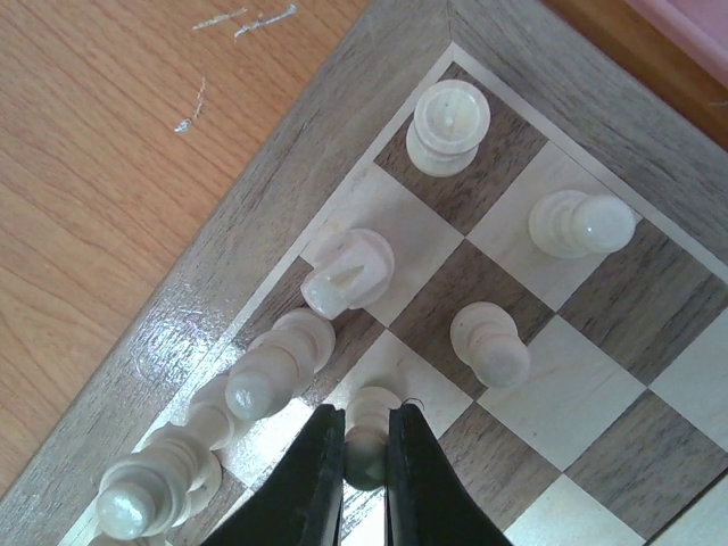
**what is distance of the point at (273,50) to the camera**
0.135m

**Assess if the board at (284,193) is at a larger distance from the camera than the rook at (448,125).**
yes

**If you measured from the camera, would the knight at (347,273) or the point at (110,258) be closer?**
the knight at (347,273)

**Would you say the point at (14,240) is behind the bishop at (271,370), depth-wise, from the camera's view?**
yes

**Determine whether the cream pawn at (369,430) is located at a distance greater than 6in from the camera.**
no

